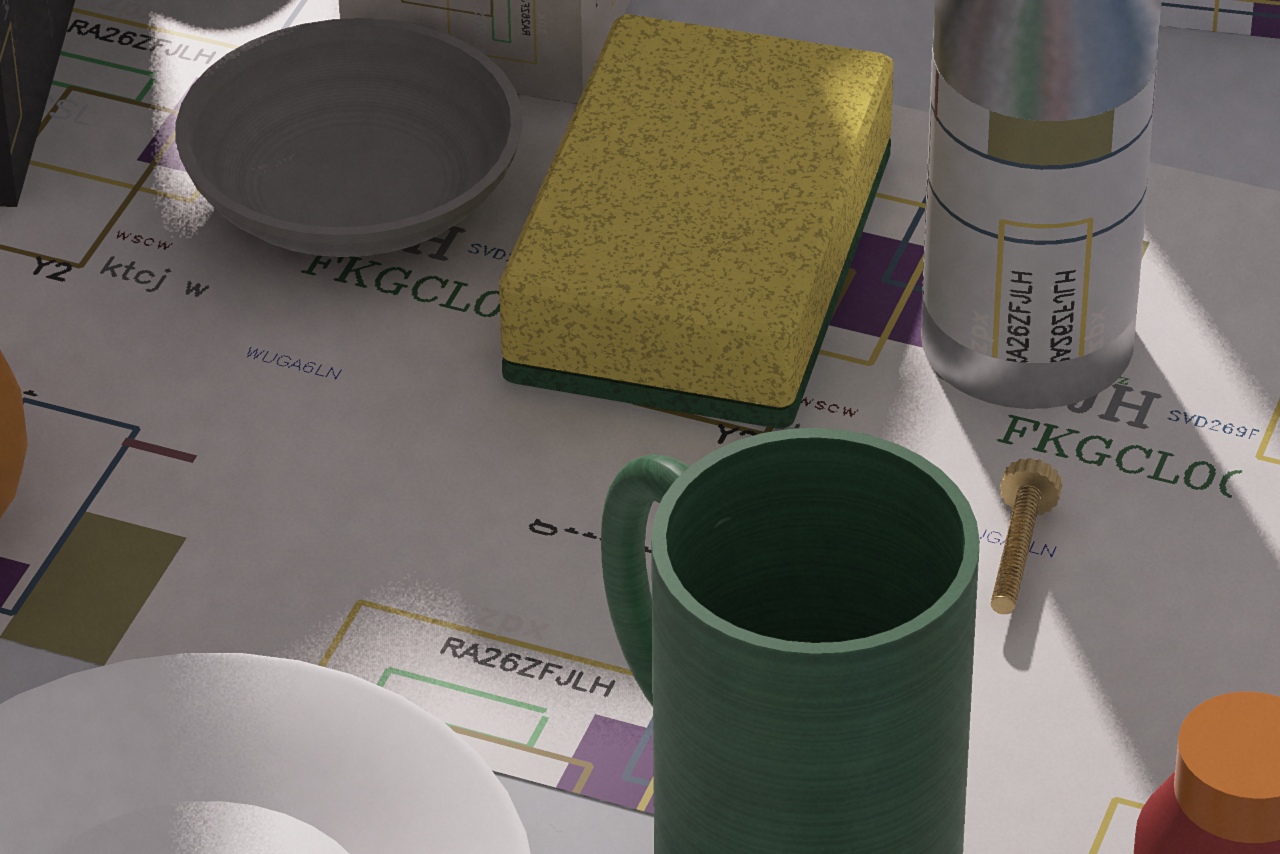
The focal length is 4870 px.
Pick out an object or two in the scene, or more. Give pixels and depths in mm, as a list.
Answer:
- bolt [1026, 501]: 1153 mm
- mug [793, 707]: 984 mm

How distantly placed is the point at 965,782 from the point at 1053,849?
0.056 metres

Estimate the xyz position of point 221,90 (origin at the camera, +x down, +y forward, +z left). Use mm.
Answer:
(-87, 1259, 108)

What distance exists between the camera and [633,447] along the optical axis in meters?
1.183

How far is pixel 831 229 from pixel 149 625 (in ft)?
0.644

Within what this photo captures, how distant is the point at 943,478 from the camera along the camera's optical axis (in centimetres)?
101.1

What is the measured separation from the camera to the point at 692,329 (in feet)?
3.846

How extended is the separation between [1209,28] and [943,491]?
1.084 feet

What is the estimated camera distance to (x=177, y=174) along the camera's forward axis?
1.263 m

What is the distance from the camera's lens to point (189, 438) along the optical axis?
1.187 m

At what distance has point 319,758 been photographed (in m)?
1.091

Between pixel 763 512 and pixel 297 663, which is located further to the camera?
pixel 297 663

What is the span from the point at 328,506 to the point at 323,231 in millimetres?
79

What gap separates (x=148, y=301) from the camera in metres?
1.225

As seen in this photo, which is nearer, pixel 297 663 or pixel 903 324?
pixel 297 663

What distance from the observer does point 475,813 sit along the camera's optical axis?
107.1 centimetres

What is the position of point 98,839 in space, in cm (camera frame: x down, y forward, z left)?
(9.2, 108.2, 12.0)

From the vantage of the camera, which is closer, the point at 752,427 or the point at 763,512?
the point at 763,512
